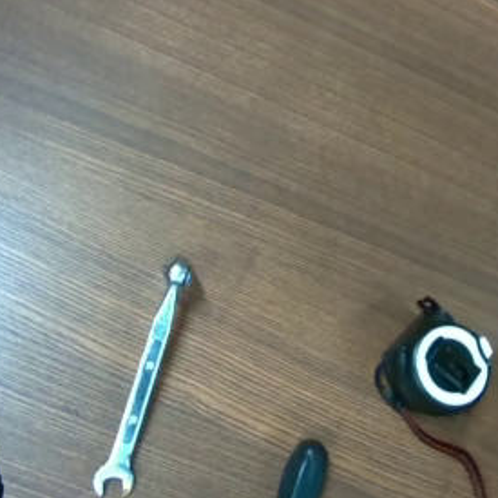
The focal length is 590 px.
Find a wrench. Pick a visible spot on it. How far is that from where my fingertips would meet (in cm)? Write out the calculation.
Where the fingertips would meet: at (272, 460), depth ≈ 9.5 cm
Wrench: at (116, 469), depth ≈ 30.4 cm
Forward = object depth - fingertip depth = 30.4 - 9.5 = 20.9 cm
Right of the fingertips ≈ -8.3 cm
Down from the fingertips ≈ 7.9 cm
Distance = sqrt(forward^2 + right^2 + down^2) = sqrt(20.9^2 + (-8.3)^2 + 7.9^2) = 23.8 cm
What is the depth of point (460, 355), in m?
0.33
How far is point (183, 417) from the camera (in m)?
0.32
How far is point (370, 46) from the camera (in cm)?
42.3
